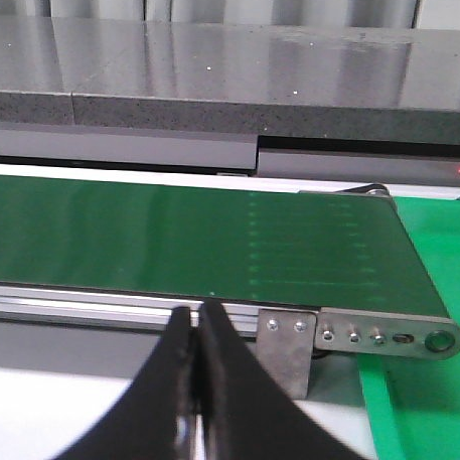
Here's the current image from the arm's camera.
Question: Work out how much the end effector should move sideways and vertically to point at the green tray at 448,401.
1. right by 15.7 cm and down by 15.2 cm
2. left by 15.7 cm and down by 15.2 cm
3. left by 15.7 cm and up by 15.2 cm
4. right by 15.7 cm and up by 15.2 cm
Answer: 1.

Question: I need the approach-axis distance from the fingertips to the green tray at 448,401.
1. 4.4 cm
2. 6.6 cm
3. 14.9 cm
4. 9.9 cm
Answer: 3.

